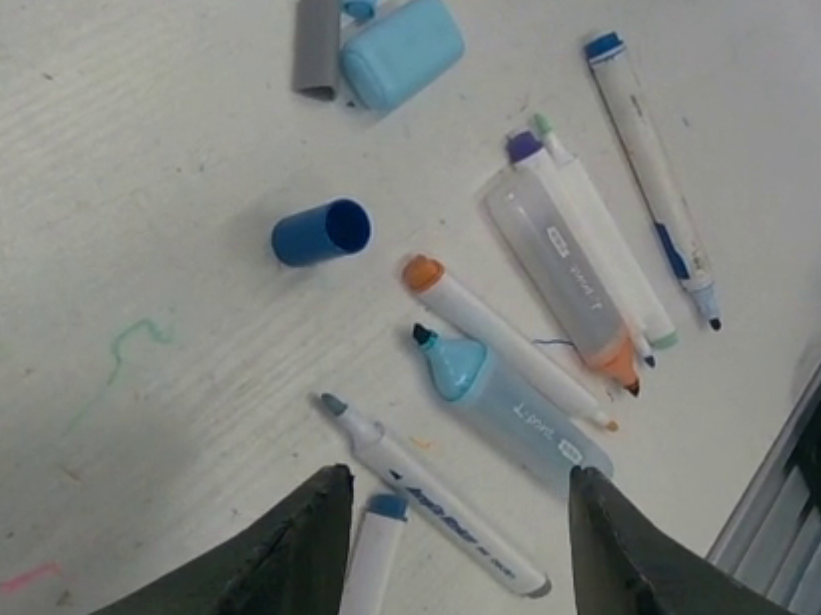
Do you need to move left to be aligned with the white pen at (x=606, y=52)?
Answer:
no
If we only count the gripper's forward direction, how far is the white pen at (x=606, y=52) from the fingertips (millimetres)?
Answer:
about 209 mm
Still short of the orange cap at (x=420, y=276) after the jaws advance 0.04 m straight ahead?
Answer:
yes
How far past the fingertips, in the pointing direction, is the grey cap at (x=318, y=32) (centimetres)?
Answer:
about 13.9 cm
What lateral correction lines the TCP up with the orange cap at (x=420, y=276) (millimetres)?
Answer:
left: 19 mm
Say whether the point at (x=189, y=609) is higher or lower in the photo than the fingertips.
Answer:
lower
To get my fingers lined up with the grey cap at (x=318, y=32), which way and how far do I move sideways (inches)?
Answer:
left: 1.8 in
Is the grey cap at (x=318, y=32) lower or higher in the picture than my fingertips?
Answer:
higher
